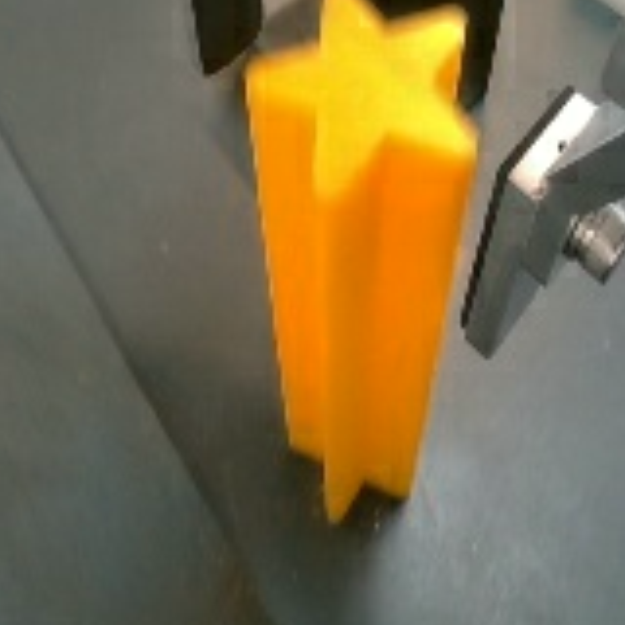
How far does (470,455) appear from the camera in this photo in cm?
25.9

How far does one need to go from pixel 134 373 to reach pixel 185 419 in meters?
0.031

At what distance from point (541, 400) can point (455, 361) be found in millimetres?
39

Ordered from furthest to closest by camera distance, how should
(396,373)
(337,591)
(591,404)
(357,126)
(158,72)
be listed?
(158,72), (591,404), (337,591), (396,373), (357,126)

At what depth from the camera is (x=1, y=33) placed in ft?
1.261

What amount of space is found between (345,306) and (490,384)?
0.136 meters

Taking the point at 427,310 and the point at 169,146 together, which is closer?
the point at 427,310

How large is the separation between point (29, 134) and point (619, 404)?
32.5 cm

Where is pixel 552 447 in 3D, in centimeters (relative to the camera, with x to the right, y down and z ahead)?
(10.2, 4.3, 25.8)

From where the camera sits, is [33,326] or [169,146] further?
[169,146]

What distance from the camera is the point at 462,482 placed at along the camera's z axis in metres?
0.254

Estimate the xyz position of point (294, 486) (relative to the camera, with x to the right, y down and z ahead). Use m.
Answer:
(-0.007, 0.054, 0.256)

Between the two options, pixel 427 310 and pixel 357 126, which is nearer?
pixel 357 126

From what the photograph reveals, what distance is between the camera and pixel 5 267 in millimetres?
264

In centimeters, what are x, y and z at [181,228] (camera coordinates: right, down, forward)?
(-6.7, -3.3, 31.4)

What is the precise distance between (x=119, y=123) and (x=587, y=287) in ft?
0.853

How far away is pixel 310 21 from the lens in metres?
0.366

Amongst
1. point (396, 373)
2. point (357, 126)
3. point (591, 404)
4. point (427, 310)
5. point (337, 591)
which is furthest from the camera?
point (591, 404)

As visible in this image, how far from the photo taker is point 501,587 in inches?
9.30

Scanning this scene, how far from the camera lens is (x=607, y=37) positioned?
0.361 m

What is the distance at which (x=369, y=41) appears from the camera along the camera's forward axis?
141mm

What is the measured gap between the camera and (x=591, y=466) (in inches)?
9.99

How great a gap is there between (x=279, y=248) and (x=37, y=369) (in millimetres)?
122
